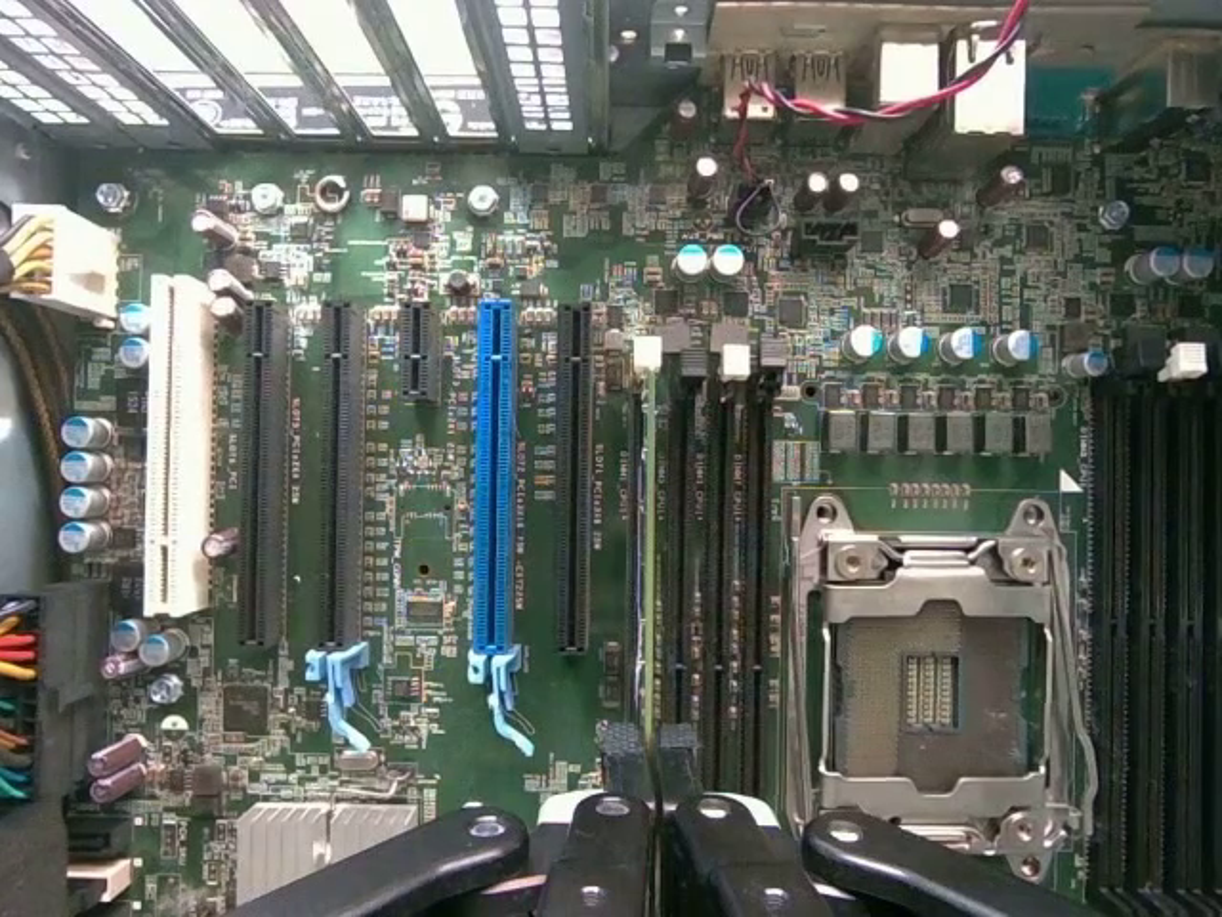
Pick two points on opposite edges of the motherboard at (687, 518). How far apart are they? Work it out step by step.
True size ≈ 27.3 cm
Edges: (73, 529), (1088, 511)
Size in pixels = √((1088 - 73)² + (529 - 511)²) = 1015 px
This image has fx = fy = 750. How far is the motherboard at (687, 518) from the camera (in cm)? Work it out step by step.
Distance from the camera = focal length × true size / size in pixels = 750 × 27.3 / 1015 = 20.2 cm
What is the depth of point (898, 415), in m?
0.20
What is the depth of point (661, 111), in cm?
20.4
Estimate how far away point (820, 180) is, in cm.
19.3
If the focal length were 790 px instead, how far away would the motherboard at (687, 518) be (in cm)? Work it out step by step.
Distance from the camera = focal length × true size / size in pixels = 790 × 27.3 / 1015 = 21.2 cm
